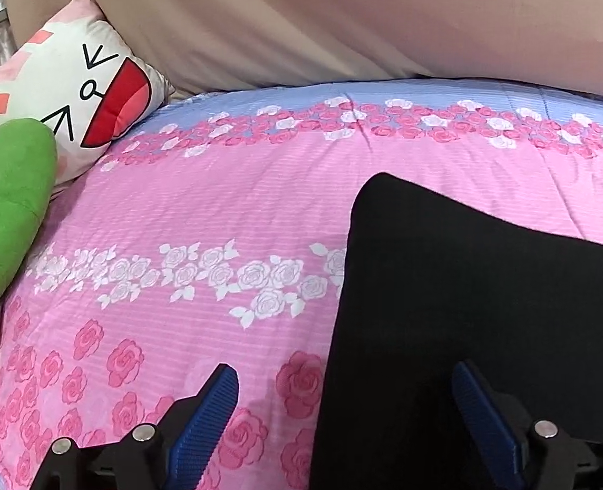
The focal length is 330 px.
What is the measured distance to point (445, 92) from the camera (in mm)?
420

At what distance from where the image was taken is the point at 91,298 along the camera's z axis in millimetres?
256

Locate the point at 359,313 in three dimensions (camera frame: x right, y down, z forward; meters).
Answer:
(0.026, 0.031, 0.144)

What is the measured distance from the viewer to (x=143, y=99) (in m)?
0.549

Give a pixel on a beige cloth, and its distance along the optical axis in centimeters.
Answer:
[398,7], 33.0 centimeters

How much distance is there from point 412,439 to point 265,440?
8.4cm

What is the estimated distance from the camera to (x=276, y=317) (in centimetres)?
20.3

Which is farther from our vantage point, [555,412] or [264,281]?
[264,281]

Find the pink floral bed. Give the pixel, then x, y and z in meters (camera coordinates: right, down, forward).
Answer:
[239,208], at (-0.058, -0.034, 0.297)

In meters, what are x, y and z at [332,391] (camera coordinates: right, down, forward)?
(0.012, 0.061, 0.125)

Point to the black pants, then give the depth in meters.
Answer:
(529, 333), 0.113 meters

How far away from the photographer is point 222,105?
539 mm

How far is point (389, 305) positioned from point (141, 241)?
25.7 centimetres

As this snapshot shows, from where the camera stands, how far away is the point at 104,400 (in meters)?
0.180

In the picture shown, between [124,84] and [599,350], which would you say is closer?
[599,350]

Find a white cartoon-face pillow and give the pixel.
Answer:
(77, 91)

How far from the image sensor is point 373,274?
15.4 cm

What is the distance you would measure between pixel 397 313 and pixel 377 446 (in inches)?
2.32

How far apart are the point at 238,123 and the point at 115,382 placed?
0.391m

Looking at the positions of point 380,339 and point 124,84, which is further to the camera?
point 124,84

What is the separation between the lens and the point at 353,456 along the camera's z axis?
0.333 ft
